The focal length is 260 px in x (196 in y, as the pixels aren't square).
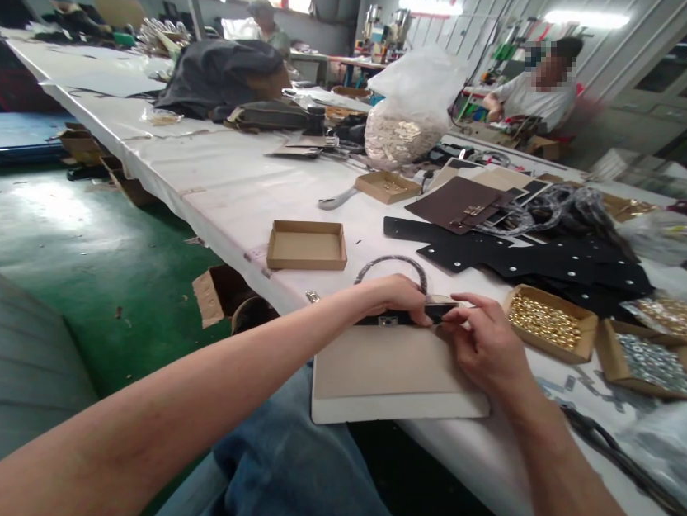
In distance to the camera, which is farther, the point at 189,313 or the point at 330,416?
the point at 189,313

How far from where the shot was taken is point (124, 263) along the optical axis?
141.6cm

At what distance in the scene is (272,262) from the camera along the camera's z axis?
0.49 metres

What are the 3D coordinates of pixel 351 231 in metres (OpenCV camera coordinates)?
(0.019, -0.082, 0.630)

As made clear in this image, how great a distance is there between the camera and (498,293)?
51.4 cm

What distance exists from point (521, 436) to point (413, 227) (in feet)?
1.78

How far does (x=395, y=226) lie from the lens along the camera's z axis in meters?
0.67

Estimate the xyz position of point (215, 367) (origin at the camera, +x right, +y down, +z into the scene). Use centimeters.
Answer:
(-9.4, 10.7, 18.2)

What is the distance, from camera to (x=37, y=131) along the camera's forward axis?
2054 millimetres

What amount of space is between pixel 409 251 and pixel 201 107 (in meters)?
1.22

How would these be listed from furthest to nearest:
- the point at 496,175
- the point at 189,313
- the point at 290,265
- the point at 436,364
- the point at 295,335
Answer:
the point at 189,313
the point at 496,175
the point at 290,265
the point at 436,364
the point at 295,335

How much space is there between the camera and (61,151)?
1.95 meters

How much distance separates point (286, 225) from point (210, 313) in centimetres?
62.6

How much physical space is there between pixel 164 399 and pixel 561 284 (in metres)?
0.63

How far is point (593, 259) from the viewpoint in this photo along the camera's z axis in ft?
1.73

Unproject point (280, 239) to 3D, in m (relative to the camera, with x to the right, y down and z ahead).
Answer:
(-0.138, -0.051, 0.561)

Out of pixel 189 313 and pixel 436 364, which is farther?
pixel 189 313

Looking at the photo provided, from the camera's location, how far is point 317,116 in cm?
109.7

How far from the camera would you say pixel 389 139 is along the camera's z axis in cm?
92.3

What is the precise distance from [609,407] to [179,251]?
177.8 cm

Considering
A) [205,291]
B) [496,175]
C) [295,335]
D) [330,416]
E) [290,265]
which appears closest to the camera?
[295,335]

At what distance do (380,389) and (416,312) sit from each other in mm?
145
